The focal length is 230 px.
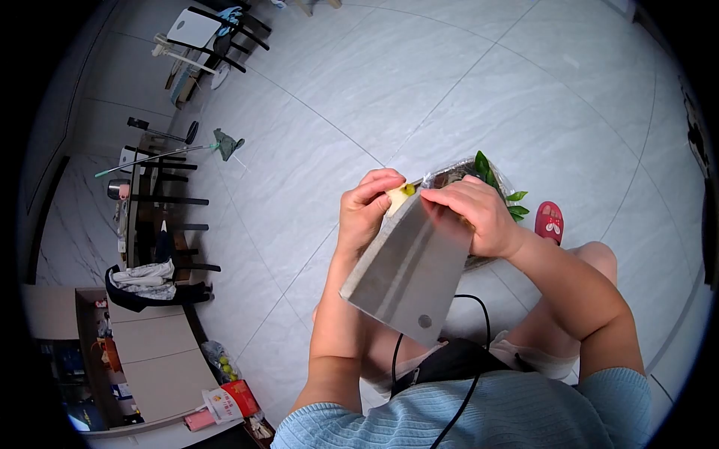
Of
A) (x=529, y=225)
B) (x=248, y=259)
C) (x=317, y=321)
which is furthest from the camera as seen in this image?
(x=248, y=259)

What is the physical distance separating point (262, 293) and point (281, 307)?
0.17m

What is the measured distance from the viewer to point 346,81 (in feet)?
3.30

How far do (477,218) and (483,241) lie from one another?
3.1 cm

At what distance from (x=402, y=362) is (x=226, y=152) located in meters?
1.79

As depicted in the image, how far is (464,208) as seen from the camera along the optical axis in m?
0.24

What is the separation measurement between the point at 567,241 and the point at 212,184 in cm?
224.3

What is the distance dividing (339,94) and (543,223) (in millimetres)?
1043

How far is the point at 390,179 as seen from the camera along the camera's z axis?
0.938 ft

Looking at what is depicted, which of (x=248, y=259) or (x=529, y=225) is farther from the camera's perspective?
(x=248, y=259)

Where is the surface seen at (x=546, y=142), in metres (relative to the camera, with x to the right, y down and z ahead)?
(0.641, -0.322, 0.607)

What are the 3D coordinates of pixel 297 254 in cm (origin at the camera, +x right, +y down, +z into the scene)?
(-34.5, 11.0, 108.0)

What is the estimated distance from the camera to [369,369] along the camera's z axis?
417 millimetres

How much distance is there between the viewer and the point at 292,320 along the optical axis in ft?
3.51

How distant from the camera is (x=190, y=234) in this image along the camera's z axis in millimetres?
1845

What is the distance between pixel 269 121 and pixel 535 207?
146.9cm

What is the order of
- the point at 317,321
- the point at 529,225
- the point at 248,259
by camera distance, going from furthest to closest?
the point at 248,259
the point at 529,225
the point at 317,321

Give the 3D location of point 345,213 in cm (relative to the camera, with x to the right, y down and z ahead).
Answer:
(-3.2, -2.4, 31.5)

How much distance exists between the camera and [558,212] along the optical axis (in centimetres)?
57.6

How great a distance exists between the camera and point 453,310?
748 millimetres

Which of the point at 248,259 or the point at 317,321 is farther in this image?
the point at 248,259

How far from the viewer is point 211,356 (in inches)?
57.28

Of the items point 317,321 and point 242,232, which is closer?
point 317,321
